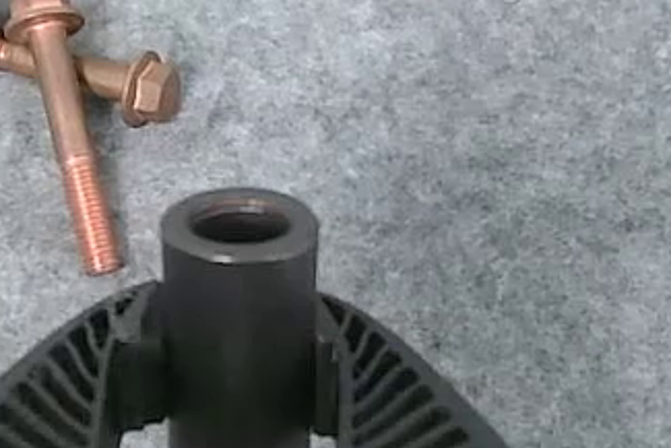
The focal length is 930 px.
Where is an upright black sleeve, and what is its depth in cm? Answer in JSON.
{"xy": [238, 331], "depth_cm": 11.7}
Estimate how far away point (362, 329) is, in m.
0.123
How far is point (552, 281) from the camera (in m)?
0.230
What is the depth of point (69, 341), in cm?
11.6
